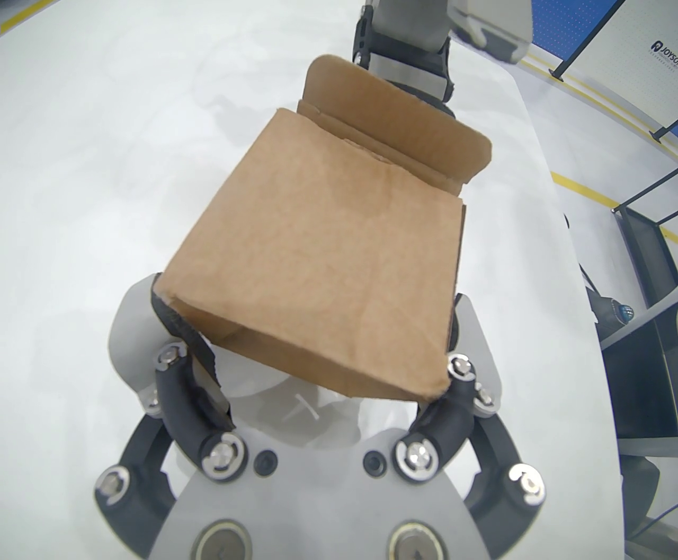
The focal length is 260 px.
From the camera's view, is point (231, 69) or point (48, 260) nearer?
point (48, 260)

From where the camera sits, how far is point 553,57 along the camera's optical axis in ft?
7.06

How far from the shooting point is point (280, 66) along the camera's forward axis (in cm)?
23.4

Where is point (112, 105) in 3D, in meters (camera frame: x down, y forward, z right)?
(-0.129, 0.169, -0.152)

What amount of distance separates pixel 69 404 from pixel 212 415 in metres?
0.09

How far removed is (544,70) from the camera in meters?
2.19

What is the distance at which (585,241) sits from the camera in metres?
1.22

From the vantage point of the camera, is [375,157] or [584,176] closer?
[375,157]

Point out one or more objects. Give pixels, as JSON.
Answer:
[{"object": "carton", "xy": [328, 250]}]

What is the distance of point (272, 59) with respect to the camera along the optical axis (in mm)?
235

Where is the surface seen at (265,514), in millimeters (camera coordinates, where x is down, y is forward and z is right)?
(45, 48, -12)

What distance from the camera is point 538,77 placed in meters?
2.08

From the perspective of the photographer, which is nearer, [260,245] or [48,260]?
[260,245]

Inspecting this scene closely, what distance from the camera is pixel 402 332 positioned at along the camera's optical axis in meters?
0.07

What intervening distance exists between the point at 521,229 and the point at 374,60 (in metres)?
0.21

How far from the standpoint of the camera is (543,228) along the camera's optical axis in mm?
247

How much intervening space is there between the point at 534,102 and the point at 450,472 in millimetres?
2723

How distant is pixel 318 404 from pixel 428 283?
8.5cm
